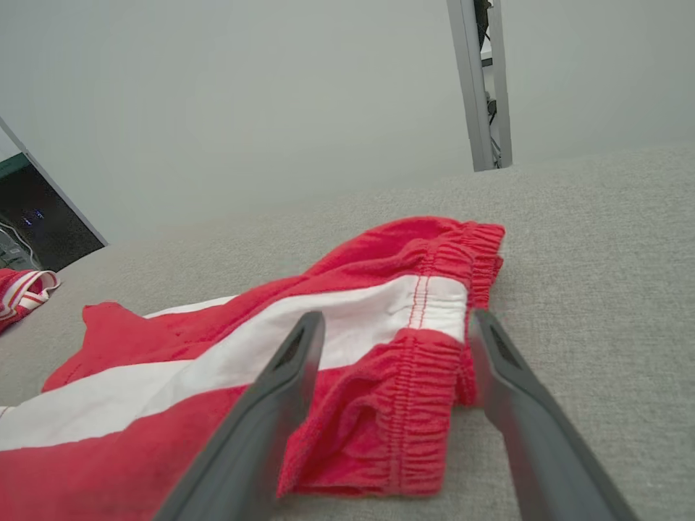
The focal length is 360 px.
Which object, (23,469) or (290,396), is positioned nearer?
(290,396)

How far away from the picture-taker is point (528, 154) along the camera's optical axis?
57.3cm

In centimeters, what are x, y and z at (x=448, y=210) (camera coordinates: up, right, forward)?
(4.0, 7.9, 27.7)

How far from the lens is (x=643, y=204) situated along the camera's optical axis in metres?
0.203

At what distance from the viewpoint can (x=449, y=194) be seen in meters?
0.304

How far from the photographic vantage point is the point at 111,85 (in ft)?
2.402

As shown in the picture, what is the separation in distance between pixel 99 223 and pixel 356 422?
1.082 meters

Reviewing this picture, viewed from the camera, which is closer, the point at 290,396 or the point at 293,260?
the point at 290,396

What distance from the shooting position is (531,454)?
2.35 inches

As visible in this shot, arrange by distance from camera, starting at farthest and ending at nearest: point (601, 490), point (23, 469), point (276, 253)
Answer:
point (276, 253) > point (23, 469) > point (601, 490)

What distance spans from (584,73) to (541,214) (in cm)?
39.9

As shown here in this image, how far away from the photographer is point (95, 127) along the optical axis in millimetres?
800

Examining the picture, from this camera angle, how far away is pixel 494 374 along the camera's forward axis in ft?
0.253

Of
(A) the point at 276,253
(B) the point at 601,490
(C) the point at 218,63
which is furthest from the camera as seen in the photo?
(C) the point at 218,63

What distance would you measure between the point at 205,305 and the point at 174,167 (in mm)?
632

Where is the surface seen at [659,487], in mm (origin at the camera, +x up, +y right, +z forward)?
(-70, 96, 92)

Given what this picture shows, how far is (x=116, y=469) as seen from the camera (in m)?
0.139

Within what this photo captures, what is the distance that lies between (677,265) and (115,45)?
0.854 m

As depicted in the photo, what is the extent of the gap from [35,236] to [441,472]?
1967 mm

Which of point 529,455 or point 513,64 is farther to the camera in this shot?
point 513,64

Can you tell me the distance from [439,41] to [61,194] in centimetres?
94.5

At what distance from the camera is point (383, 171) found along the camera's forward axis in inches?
26.01

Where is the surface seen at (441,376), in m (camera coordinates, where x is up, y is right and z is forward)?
(-0.037, 0.029, 0.107)
